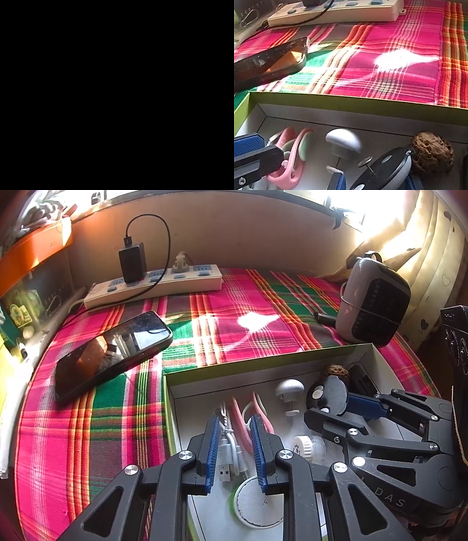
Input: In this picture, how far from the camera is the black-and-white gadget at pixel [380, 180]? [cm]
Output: 9.7 cm
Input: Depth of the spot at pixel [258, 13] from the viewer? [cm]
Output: 49.6 cm
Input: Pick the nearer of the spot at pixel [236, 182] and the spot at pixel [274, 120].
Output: the spot at pixel [236, 182]
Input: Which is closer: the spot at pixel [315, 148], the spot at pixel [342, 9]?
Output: the spot at pixel [315, 148]
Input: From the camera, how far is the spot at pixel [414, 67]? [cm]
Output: 20.1 cm
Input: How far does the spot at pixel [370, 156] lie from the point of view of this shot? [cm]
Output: 13.9 cm
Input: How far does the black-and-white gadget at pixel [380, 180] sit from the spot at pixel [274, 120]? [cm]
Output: 12.9 cm
